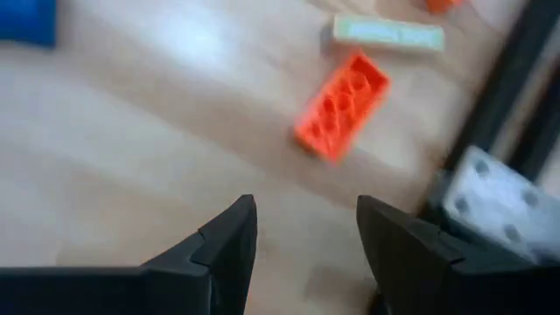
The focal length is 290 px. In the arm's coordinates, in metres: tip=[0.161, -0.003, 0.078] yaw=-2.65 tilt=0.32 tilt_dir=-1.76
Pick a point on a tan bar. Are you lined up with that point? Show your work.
Tan bar: pixel (387, 34)
Spot straight below the gripper: (273, 171)
Error right in the picture ≈ 0.075 m
Error up in the picture ≈ 0.091 m
Picture right, in the arm's axes = (cos(yaw), sin(yaw)) = (cos(-2.65), sin(-2.65)) = (-0.882, -0.472)
Picture up, in the arm's axes = (-sin(yaw), cos(yaw)) = (0.472, -0.882)
Move = error right × picture right + error up × picture up = 0.075 × (-0.882, -0.472) + 0.091 × (0.472, -0.882) = (-0.023, -0.116) m
Target = tip + move = (0.161, -0.003) + (-0.023, -0.116) = (0.138, -0.119) m
Distance to move = √((-0.023)² + (-0.116)²) = 0.118 m
Lined up (within 0.02 m)? 0.118 ≥ 0.02, so no
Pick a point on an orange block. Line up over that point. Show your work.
Orange block: pixel (343, 105)
Spot straight below the gripper: (273, 171)
Error right in the picture ≈ 0.043 m
Error up in the picture ≈ 0.044 m
Picture right, in the arm's axes = (cos(yaw), sin(yaw)) = (cos(-2.65), sin(-2.65)) = (-0.882, -0.472)
Picture up, in the arm's axes = (-sin(yaw), cos(yaw)) = (0.472, -0.882)
Move = error right × picture right + error up × picture up = 0.043 × (-0.882, -0.472) + 0.044 × (0.472, -0.882) = (-0.017, -0.059) m
Target = tip + move = (0.161, -0.003) + (-0.017, -0.059) = (0.144, -0.062) m
Distance to move = √((-0.017)² + (-0.059)²) = 0.061 m
Lined up before moving (within 0.02 m)? 0.061 ≥ 0.02, so no
